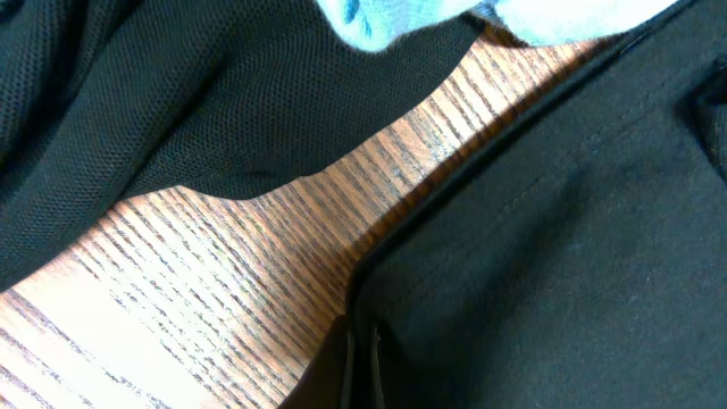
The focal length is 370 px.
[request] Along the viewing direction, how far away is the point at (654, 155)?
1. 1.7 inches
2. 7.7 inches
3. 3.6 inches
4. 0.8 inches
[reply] 3
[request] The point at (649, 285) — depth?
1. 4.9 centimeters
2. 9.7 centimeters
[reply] 2
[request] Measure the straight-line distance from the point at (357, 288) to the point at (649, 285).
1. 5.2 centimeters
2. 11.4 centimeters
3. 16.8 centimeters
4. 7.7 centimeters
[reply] 4
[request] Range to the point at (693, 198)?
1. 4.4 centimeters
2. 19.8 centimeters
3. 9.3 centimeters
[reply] 3
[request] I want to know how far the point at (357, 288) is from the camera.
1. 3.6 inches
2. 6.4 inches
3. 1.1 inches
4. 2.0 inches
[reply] 1
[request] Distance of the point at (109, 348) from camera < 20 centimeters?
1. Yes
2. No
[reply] 1
